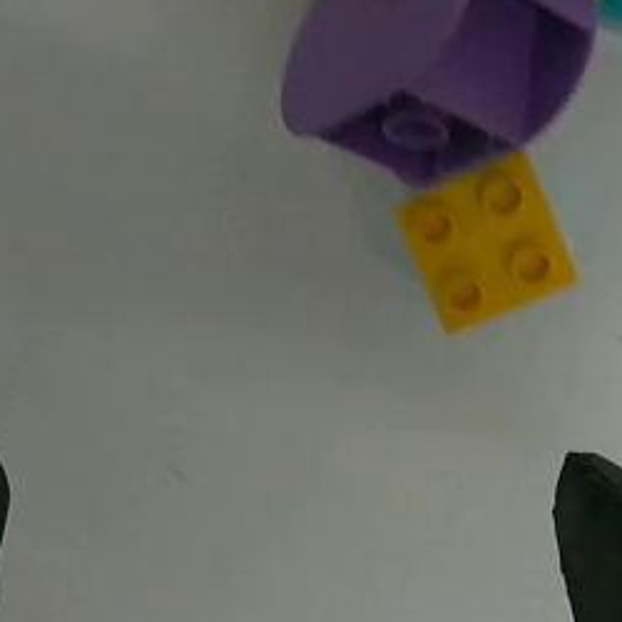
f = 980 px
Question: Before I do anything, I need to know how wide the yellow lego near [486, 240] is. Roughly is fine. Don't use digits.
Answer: Three centimetres

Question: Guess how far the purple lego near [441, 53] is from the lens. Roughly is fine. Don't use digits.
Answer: Eighteen centimetres

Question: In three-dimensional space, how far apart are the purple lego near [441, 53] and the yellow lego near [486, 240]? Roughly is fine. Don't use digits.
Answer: Five centimetres

